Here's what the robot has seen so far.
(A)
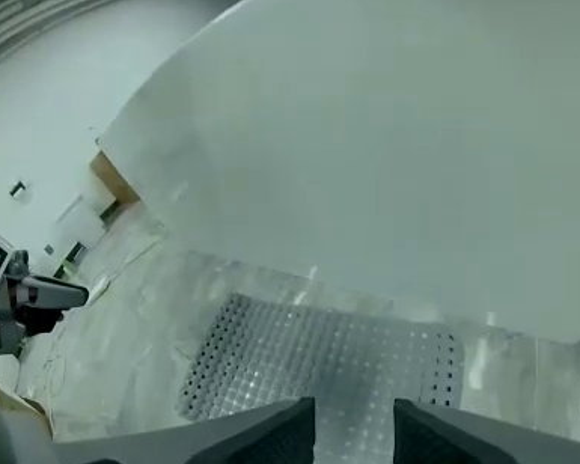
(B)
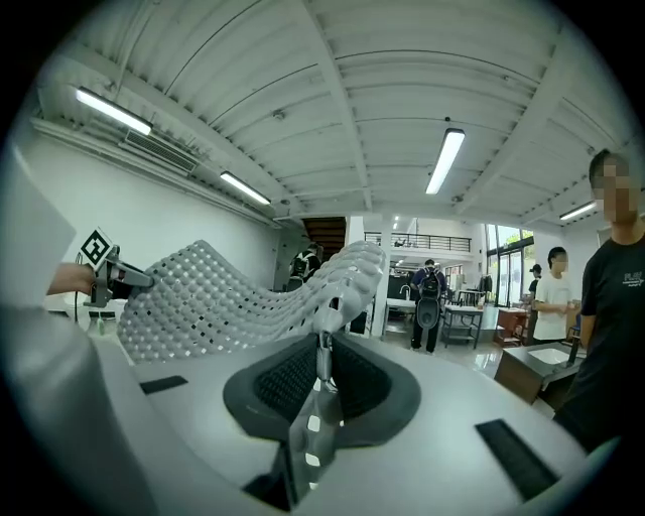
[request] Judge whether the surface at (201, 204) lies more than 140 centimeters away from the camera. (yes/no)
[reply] yes
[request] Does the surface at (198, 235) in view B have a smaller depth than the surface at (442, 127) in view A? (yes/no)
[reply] no
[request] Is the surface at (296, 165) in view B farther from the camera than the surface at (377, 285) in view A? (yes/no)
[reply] yes
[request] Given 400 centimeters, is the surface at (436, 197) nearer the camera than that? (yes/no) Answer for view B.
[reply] yes
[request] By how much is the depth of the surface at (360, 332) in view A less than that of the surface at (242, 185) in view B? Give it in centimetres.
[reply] 172.7 centimeters
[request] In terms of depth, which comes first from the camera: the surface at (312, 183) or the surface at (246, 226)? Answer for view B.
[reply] the surface at (312, 183)
